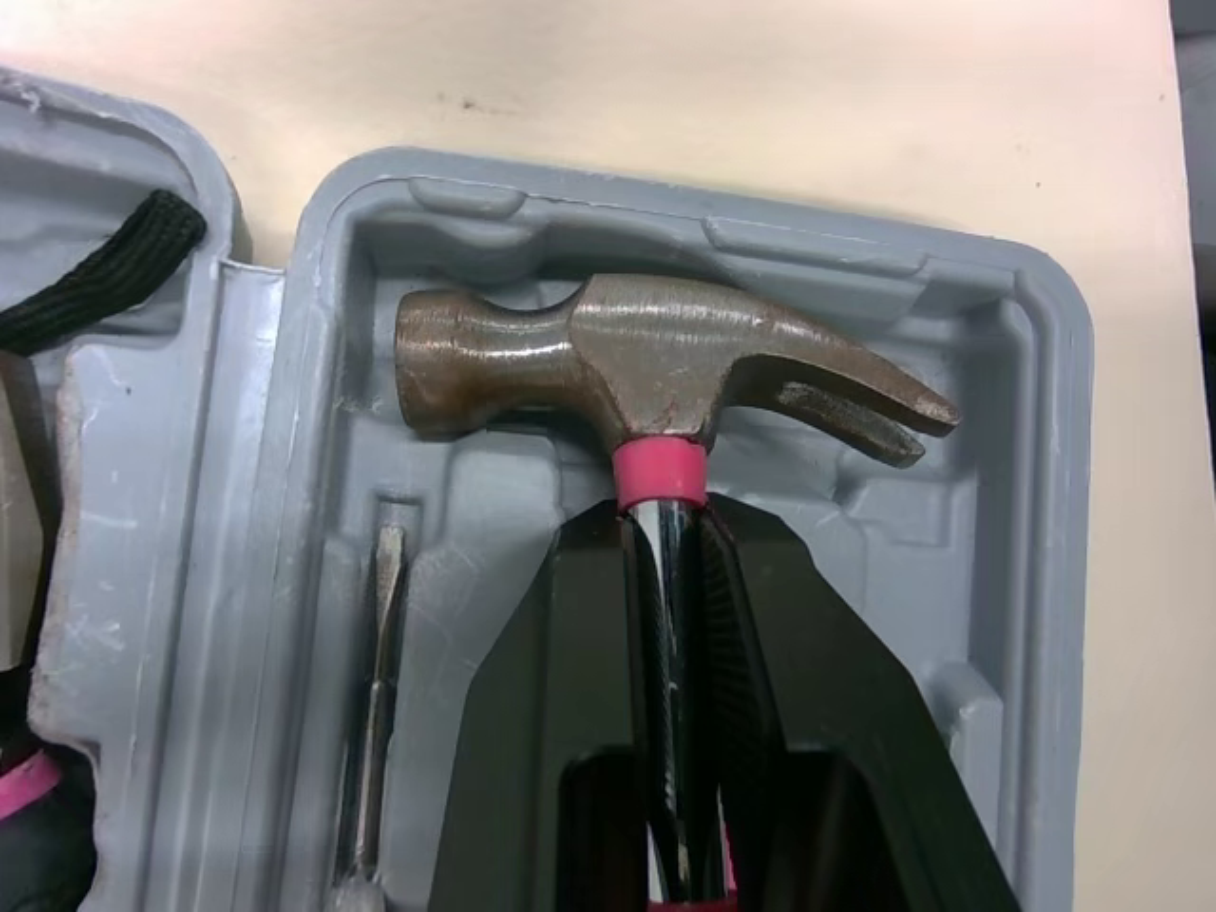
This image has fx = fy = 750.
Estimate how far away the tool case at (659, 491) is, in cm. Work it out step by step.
True span ≈ 14.9 cm
Endpoints: (63, 491), (1085, 491)
Apparent span = 1085 - 63 = 1022 px
Distance = focal length · true span / apparent span = 750 · 14.9 / 1022 = 10.9 cm
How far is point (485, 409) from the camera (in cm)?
10.3
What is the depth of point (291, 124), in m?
0.12
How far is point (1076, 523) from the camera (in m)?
0.11
